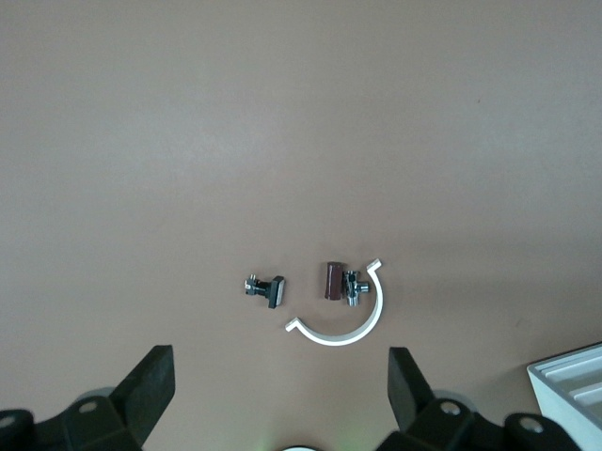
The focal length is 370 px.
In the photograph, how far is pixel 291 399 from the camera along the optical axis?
0.664 metres

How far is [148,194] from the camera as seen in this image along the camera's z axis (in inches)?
24.67

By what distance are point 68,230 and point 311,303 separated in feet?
1.476

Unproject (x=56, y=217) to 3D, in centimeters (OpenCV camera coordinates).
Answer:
(-43.6, -2.1, 63.9)

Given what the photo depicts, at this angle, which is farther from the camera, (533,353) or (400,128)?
(533,353)

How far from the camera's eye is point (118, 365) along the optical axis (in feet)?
2.198

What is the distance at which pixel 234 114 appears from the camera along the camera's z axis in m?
0.603

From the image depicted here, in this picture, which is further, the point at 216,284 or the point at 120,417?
the point at 216,284

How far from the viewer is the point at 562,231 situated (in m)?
0.604

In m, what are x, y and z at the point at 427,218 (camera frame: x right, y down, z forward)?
(0.207, -0.019, 0.611)

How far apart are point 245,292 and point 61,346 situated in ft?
1.213

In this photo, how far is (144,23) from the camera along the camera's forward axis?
59.1 centimetres

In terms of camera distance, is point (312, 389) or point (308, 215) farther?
point (312, 389)

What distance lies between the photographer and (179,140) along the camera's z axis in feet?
2.009

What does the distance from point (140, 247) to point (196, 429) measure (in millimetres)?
357

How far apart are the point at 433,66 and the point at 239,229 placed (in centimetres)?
41.5

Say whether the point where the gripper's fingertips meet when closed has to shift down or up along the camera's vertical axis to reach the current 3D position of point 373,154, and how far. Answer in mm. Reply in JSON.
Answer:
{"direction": "up", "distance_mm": 186}

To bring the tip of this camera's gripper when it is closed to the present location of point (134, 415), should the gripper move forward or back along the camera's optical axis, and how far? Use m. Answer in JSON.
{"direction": "back", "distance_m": 0.046}

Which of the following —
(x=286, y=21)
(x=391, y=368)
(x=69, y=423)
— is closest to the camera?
(x=69, y=423)

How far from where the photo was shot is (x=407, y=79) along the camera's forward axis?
0.585 m

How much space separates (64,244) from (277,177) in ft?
1.313

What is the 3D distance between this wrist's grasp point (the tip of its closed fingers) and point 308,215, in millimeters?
463

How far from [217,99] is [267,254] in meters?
0.272

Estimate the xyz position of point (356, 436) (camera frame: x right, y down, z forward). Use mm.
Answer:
(98, 382, 667)

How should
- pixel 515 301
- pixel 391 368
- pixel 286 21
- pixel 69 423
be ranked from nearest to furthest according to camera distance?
1. pixel 69 423
2. pixel 391 368
3. pixel 286 21
4. pixel 515 301

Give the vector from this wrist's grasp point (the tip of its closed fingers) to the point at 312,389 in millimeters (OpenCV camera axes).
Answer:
(26, 228, 495)

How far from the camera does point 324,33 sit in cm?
58.1
